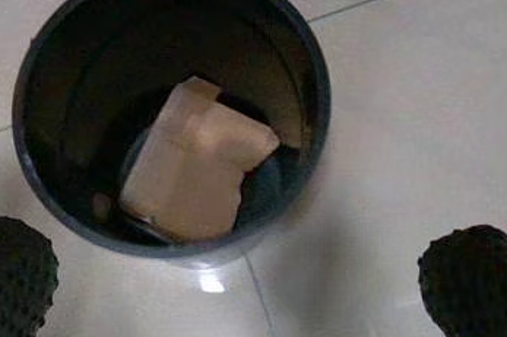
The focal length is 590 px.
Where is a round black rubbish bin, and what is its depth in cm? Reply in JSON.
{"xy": [89, 69], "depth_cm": 55.9}
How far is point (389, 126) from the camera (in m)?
0.671
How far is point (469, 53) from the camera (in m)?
0.681
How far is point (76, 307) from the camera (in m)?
0.663
